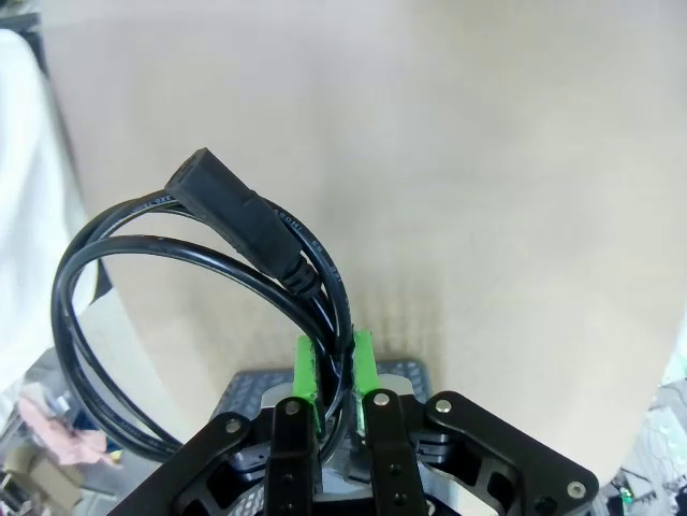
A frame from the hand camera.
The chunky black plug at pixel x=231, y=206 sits 10.6 cm from the camera.
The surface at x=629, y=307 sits 31.5 cm from the camera.
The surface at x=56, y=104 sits 26.2 cm from the camera.
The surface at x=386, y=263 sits 31.2 cm from the camera.
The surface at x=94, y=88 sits 25.6 cm from the camera.
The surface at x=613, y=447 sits 41.4 cm from the camera.
